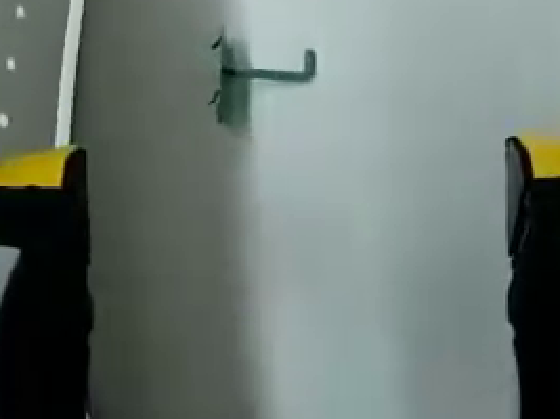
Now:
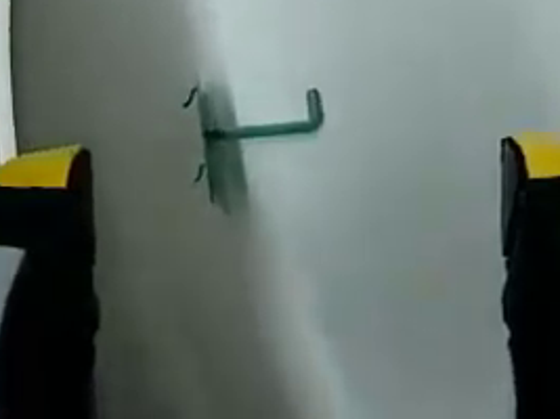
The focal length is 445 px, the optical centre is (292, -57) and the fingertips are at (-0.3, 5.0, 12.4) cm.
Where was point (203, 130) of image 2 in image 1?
[222, 67]
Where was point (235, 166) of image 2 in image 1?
[243, 96]
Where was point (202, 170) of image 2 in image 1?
[217, 95]
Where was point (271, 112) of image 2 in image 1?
[277, 62]
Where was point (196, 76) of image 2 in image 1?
[222, 25]
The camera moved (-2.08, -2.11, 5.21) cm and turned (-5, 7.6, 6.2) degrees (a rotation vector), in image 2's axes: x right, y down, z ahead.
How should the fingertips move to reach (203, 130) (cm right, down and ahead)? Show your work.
Match in image 1: (222, 67)
Lens distortion: too large to triangulate
Depth by eye ≈ 14.2 cm
Right of the camera ≈ -3.1 cm
Down from the camera ≈ 6.5 cm
From the fingertips = (right, down, depth) - fingertips = (-3.1, 6.5, 14.2) - (-0.3, 5.0, 12.4) = (-2.8, 1.5, 1.8) cm
Would closing now pinch that exact spot? no
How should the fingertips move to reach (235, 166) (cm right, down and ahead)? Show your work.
Match in image 1: (243, 96)
Lens distortion: too large to triangulate
Depth by eye ≈ 13.9 cm
Right of the camera ≈ -2.0 cm
Down from the camera ≈ 7.7 cm
From the fingertips = (right, down, depth) - fingertips = (-2.0, 7.7, 13.9) - (-0.3, 5.0, 12.4) = (-1.7, 2.7, 1.5) cm
Would closing now pinch that exact spot? no
